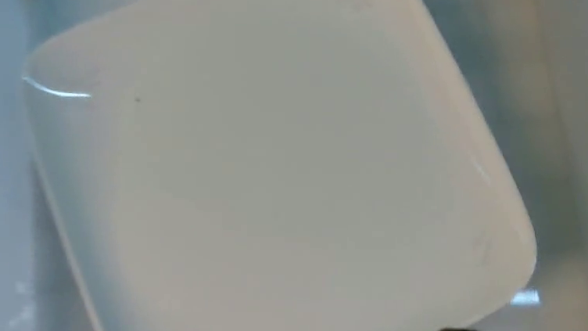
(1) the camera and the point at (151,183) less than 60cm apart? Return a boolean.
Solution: true
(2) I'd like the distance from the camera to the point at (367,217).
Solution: 39.0cm
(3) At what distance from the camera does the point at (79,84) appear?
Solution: 40.8cm
